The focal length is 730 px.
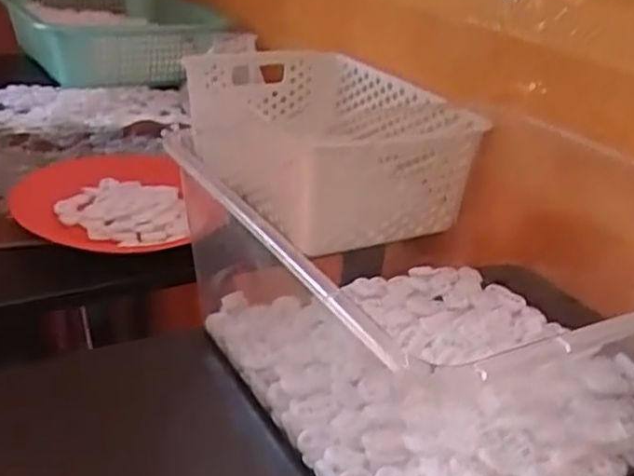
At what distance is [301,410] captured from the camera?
0.432 m

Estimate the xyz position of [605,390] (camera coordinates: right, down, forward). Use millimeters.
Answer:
(190, 101, 483)

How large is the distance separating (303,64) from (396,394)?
54.4cm

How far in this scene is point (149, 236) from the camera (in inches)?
25.38

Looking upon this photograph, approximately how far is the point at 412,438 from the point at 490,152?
344 mm

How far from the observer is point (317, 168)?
615 mm

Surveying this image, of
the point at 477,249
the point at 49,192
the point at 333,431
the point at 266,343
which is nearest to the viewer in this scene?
the point at 333,431

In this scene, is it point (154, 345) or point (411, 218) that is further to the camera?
point (411, 218)

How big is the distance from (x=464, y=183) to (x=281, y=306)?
0.808 feet

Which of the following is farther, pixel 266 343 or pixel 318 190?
pixel 318 190

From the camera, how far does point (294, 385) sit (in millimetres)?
454

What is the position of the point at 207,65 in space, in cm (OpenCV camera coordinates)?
(-12.8, -20.1, 85.1)

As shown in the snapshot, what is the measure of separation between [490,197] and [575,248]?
12.4cm

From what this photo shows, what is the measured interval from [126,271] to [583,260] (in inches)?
18.72

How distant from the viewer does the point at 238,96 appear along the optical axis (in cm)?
87.0

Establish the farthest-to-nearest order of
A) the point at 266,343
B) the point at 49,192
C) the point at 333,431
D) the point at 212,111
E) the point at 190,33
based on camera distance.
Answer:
the point at 190,33 > the point at 212,111 > the point at 49,192 > the point at 266,343 > the point at 333,431

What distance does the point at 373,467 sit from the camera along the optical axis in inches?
15.49

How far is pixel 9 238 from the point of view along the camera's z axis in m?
0.612

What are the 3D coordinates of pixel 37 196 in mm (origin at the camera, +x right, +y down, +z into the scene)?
(-255, -38, 662)

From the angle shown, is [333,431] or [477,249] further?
[477,249]

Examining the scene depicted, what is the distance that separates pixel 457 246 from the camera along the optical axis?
29.54 inches

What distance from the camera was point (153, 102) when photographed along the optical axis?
3.416 feet

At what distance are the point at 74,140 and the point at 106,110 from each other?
12.1cm
